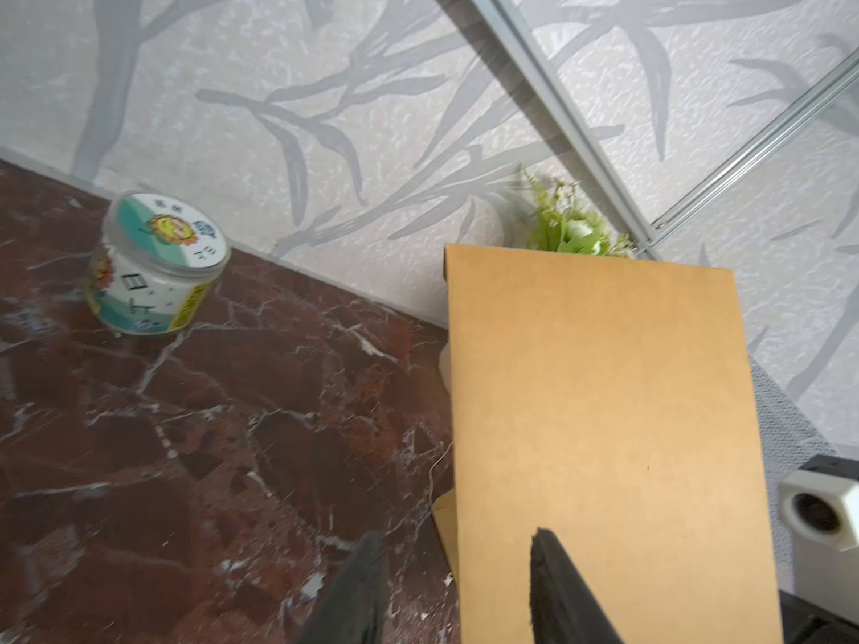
Suppose the photo fades out column by column, beginning on the left. Is the brown kraft-paper file bag @ (605, 398) gone before the middle of the picture?
(A) no (B) yes
A
Turning the photo 90 degrees so its right edge becomes the bottom, would the small labelled jar @ (160, 258) be above or below the gripper?
(A) below (B) above
B
